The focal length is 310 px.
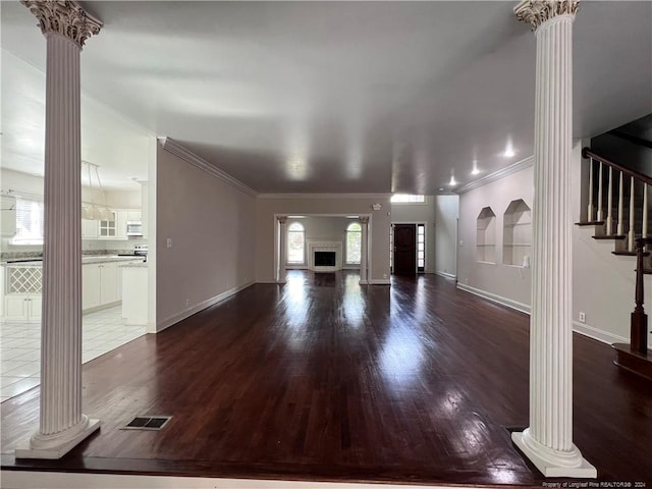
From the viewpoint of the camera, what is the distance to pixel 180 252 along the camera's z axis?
15.2 feet

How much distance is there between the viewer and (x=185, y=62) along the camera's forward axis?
2.33 meters

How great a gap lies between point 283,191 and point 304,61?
19.5 ft

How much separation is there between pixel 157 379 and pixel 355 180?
5224mm

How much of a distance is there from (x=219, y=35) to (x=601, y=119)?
13.1 ft

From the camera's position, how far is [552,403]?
164 centimetres

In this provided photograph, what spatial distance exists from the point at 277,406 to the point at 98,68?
116 inches

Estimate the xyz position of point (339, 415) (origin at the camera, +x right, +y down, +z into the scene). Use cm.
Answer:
(9, 117, 213)

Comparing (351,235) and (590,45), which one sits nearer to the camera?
(590,45)

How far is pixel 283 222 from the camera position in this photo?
354 inches

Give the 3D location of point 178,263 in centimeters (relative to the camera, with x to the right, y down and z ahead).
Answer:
(-217, 28, 456)

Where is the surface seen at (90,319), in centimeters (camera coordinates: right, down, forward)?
(-369, 117, 485)

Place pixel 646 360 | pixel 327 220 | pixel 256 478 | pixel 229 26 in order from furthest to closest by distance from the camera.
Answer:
pixel 327 220, pixel 646 360, pixel 229 26, pixel 256 478

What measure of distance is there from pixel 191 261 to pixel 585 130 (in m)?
5.71

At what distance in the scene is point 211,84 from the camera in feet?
8.68

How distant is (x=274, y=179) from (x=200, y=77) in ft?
13.6

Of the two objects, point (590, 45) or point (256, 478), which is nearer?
point (256, 478)

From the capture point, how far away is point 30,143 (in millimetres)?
4195

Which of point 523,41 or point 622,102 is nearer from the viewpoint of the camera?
point 523,41

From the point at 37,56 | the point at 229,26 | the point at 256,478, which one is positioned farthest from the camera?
the point at 37,56

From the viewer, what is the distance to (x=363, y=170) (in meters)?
5.78

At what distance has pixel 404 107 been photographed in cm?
307

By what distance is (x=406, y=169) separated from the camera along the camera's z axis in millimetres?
5691
